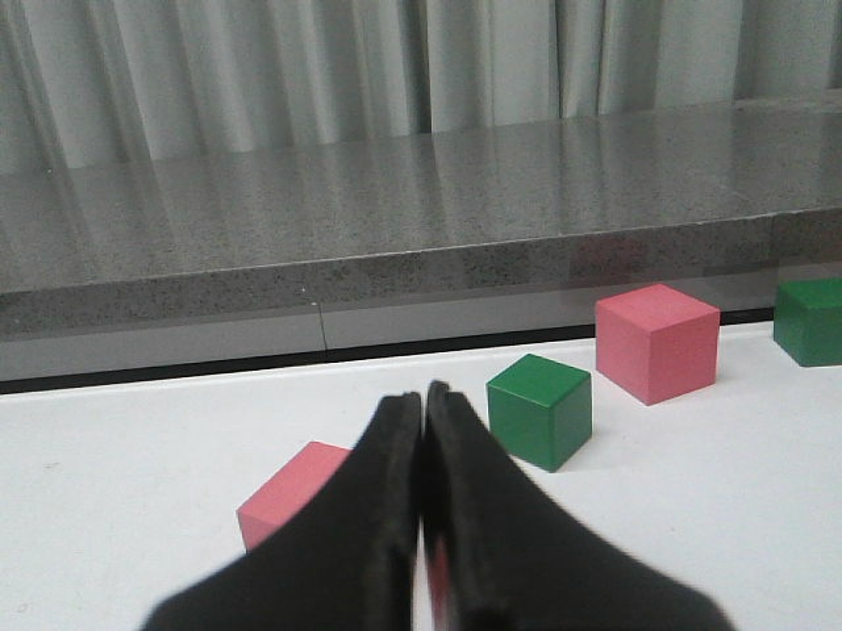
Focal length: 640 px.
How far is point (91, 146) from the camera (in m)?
1.144
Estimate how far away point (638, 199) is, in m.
0.600
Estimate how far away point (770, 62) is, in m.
1.140
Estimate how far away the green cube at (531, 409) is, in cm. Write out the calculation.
True span ~ 7.2 cm
Edge pixels: (489, 396), (590, 428)
Span in pixels = sqrt((590 - 489)**2 + (428 - 396)**2) = 106 px
Depth = focal length * true span / span in pixels = 640 * 7.2 / 106 = 43.5 cm
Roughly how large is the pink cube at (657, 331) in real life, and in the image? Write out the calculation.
True span ~ 9.1 cm
Edge pixels: (657, 284), (657, 401)
Span in pixels = 401 - 284 = 117 px
